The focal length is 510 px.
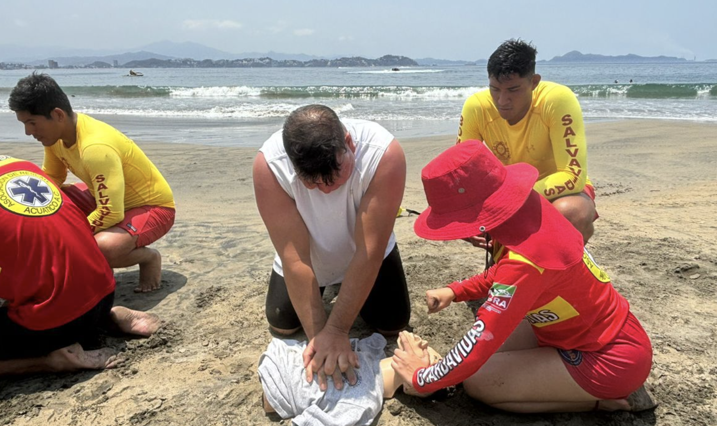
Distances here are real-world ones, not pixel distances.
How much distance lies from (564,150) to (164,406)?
267 centimetres

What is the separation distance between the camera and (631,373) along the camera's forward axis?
2.03 metres

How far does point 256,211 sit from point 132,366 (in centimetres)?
297

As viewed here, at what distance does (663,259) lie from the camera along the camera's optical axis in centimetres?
375

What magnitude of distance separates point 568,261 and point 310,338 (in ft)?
3.94

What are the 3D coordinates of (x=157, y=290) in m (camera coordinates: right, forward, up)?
(-1.43, 3.61, -0.55)

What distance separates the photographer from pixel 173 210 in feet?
12.6

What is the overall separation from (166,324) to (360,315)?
46.4 inches

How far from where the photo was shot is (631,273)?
3.56 meters

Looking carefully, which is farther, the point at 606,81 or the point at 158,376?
the point at 606,81

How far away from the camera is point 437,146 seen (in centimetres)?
907

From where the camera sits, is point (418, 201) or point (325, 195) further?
point (418, 201)

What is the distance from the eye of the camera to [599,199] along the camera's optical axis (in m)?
5.57

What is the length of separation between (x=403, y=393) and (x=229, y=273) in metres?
1.94

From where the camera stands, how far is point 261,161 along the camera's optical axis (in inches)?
95.5

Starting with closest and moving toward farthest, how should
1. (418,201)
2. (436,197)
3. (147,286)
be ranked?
(436,197), (147,286), (418,201)

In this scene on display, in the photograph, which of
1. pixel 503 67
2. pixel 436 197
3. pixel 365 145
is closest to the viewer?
pixel 436 197

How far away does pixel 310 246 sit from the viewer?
8.69 feet

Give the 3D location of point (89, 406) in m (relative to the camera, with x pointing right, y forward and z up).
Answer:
(-1.23, 2.35, -0.89)

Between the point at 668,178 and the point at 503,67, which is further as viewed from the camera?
the point at 668,178

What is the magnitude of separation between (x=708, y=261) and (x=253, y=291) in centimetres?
321

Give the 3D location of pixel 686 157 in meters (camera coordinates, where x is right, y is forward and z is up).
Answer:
(4.82, 7.59, 0.82)

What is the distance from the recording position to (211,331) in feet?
9.91
